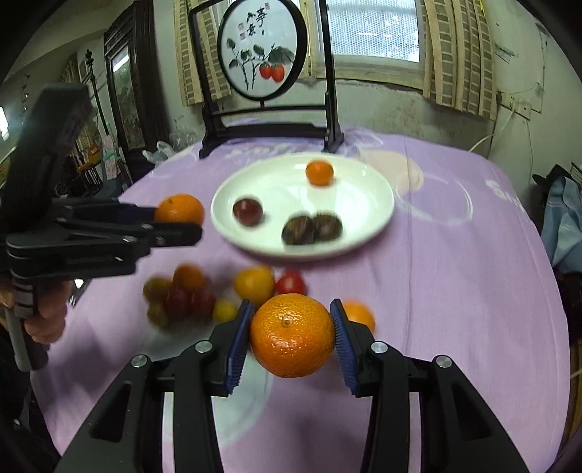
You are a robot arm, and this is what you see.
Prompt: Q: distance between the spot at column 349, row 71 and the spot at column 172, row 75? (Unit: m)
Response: 1.175 meters

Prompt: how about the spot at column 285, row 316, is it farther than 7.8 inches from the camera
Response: no

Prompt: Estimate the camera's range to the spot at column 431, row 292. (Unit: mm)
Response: 202 millimeters

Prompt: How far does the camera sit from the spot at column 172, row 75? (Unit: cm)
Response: 102.9 centimeters

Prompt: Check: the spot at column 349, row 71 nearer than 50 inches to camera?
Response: yes

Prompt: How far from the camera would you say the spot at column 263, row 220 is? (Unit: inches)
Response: 12.0 inches

